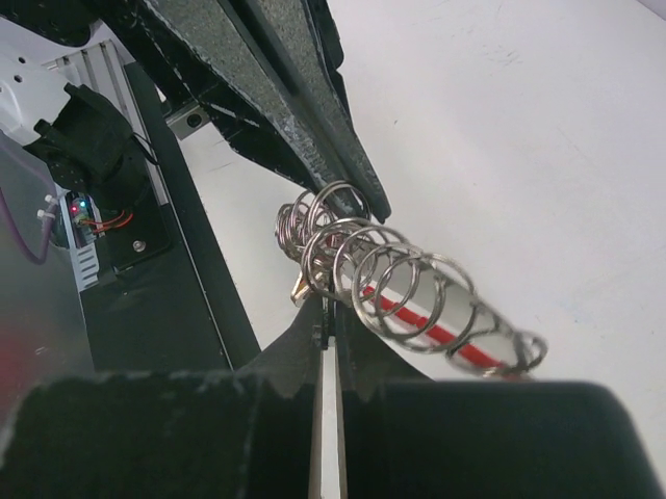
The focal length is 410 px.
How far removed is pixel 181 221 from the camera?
19.55 inches

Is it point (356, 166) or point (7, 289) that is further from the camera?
point (7, 289)

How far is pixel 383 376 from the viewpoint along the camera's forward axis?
7.7 cm

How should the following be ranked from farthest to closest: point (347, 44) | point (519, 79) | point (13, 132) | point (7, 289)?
point (347, 44) → point (519, 79) → point (7, 289) → point (13, 132)

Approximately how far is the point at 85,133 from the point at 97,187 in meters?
0.075

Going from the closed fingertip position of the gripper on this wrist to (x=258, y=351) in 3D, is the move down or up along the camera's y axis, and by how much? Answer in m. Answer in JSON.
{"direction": "down", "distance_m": 0.083}

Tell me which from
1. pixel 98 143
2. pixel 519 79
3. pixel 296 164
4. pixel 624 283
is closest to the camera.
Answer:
pixel 296 164

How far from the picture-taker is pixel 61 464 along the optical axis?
0.029m

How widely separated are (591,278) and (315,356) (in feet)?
1.441

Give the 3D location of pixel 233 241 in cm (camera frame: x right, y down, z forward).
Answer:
(-11.8, -1.6, 47.8)

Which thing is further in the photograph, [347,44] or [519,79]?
[347,44]

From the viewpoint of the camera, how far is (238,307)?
444mm

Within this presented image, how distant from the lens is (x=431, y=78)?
1.863 feet

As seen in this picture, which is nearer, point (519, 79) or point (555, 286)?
point (555, 286)

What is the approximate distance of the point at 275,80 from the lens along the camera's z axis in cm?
11.9

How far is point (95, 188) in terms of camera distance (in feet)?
1.447

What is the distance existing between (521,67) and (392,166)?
0.252 meters

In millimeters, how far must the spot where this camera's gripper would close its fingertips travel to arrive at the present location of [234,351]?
304

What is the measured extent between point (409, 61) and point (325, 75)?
1.732 ft

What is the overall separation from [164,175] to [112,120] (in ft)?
0.429

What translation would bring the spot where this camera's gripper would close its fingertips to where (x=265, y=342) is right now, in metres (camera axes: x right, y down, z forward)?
(-0.070, 0.074, 0.275)

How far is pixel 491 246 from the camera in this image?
0.452 m

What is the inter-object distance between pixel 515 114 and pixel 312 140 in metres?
0.498

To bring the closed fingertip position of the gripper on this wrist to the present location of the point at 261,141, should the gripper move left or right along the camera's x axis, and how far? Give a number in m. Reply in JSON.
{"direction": "left", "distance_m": 0.028}

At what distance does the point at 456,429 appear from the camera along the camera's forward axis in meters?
0.031

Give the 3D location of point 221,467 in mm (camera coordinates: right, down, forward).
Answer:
(-8, 16, 29)

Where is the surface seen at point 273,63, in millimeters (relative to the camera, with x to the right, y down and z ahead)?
(-18, -57, 120)
